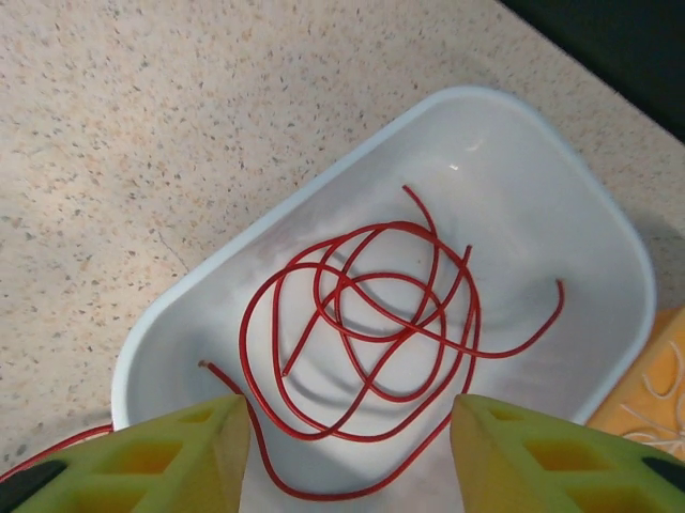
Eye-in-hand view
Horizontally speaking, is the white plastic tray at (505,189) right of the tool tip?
yep
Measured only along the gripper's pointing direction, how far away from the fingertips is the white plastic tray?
7.7 inches
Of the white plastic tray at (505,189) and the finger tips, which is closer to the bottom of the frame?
the finger tips
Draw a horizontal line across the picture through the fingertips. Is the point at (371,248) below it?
nope
